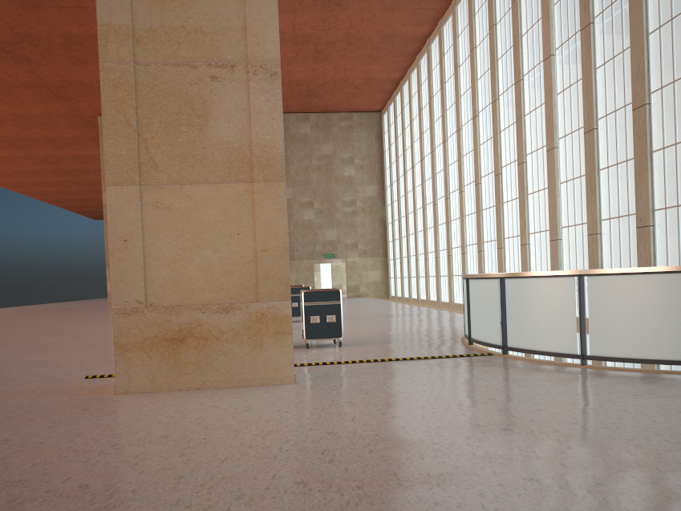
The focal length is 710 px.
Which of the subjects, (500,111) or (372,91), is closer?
(500,111)

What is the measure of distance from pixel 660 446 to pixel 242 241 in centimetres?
765

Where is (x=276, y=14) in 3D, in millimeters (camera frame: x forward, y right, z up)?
(12534, -1102, 4154)

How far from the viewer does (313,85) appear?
57.6 m

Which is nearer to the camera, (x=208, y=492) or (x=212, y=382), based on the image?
(x=208, y=492)

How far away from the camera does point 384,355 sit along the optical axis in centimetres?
1606

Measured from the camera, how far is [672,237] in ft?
63.8

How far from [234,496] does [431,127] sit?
43.3 metres

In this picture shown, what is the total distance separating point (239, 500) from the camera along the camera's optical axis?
5.78m

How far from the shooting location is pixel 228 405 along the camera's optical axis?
409 inches

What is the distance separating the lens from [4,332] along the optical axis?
3294 centimetres

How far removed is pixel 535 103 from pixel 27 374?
22.0 m

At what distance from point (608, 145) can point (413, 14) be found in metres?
23.0

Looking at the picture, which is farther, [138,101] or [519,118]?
[519,118]

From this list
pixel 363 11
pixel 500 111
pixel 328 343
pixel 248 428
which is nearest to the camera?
pixel 248 428

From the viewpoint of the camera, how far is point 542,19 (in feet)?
91.7

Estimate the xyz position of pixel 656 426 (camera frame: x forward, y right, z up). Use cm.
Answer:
(771, 351, -190)

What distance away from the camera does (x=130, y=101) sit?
482 inches

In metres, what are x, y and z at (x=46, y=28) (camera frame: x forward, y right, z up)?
(43.28, -17.33, 13.37)

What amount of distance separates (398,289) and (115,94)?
51536 millimetres

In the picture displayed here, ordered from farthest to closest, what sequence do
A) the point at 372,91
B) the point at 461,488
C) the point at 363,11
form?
the point at 372,91 > the point at 363,11 > the point at 461,488

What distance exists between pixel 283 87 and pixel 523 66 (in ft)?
101

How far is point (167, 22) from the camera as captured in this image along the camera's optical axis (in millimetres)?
12381
